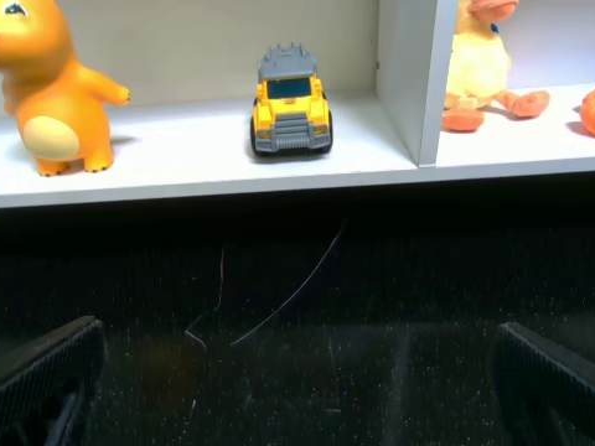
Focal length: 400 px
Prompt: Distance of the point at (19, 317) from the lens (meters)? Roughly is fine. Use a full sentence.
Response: The range from the camera to the point at (19, 317) is 0.32 m.

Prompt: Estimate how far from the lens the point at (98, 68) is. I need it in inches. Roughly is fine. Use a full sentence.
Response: Looking through the camera, the point at (98, 68) is about 17 in away.

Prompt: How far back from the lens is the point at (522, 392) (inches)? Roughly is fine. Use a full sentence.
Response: The point at (522, 392) lies at roughly 3 in from the camera.

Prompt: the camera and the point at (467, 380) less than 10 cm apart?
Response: nope

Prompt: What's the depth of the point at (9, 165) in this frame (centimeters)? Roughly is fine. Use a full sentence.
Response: Seen from the camera, the point at (9, 165) lies at a depth of 34 cm.

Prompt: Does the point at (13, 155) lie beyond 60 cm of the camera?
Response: nope

